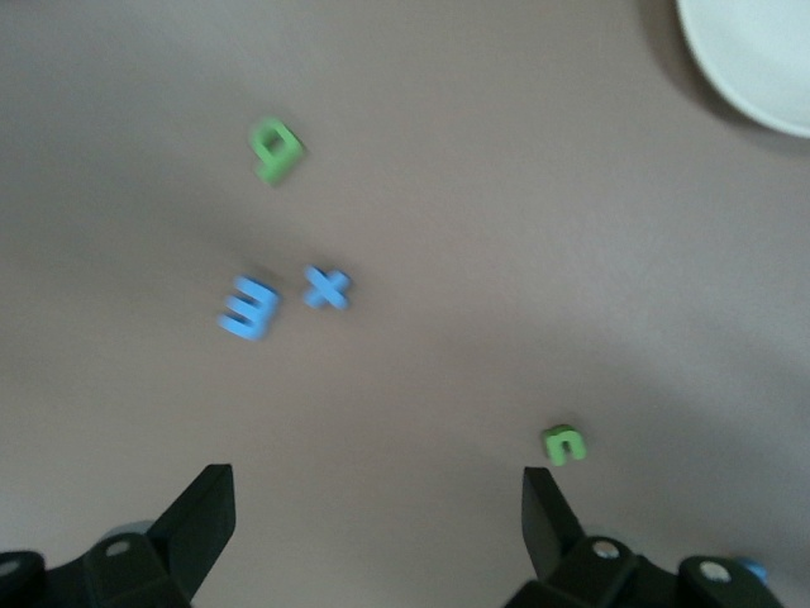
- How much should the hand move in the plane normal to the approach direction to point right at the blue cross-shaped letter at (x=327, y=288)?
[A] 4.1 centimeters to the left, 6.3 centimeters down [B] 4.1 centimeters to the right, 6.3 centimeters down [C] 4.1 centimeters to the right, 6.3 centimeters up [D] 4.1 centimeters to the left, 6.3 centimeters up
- D
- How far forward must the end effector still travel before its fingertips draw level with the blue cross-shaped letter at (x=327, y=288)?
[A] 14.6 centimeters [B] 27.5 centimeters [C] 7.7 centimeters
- A
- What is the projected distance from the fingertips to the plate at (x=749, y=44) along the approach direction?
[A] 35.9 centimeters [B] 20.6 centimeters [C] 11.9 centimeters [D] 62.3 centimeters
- C
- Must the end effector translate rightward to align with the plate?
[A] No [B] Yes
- B
